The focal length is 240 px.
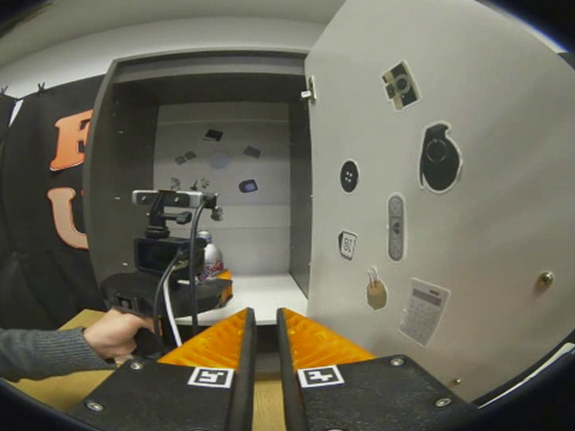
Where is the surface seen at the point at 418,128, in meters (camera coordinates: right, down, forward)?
(0.102, -0.075, 0.150)

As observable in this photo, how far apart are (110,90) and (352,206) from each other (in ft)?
1.524

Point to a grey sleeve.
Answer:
(13, 349)

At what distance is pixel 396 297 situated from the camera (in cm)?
18.5

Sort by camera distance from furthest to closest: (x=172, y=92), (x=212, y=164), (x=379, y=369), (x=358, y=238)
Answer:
(x=212, y=164) → (x=172, y=92) → (x=358, y=238) → (x=379, y=369)

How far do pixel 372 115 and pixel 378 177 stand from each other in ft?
0.239

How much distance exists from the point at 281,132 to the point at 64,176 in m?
0.856

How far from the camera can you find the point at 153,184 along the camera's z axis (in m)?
0.627

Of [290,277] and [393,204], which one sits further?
[290,277]

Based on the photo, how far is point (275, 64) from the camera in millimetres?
373

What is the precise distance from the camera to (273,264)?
0.759 m

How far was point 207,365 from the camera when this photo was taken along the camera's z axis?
0.074 metres

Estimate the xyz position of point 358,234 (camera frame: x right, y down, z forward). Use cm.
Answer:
(7.9, 2.3, 25.9)

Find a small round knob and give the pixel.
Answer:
[543, 279]

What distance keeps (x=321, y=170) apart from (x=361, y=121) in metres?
0.139

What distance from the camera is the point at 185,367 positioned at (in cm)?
6.4

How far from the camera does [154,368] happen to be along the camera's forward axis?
59 mm

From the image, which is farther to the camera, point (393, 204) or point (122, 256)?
point (122, 256)

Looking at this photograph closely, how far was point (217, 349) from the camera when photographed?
3.51 inches
